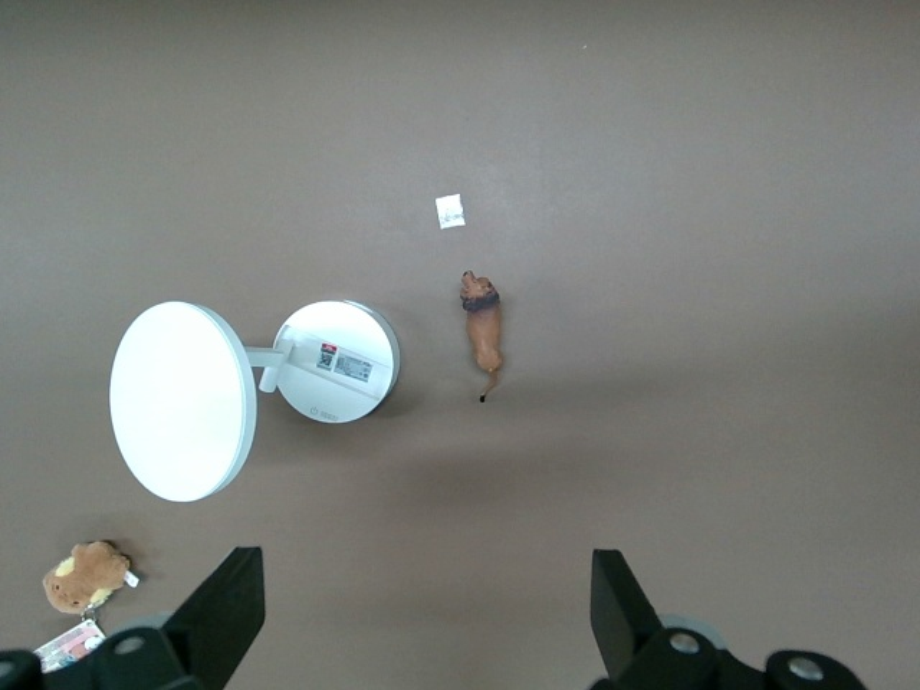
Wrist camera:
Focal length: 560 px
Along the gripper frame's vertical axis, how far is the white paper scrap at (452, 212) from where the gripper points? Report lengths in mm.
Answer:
up 163 mm
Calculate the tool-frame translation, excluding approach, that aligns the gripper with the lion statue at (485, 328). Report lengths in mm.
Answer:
right 28 mm, then up 53 mm
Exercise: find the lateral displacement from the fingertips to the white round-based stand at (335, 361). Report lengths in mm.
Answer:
left 113 mm
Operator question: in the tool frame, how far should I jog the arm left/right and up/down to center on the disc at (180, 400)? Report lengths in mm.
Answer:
left 154 mm, then up 20 mm
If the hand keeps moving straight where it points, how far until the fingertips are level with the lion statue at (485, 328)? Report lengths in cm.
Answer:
34.2 cm
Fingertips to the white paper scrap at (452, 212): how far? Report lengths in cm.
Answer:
42.1 cm
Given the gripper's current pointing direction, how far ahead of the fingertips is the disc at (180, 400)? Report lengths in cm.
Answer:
15.7 cm
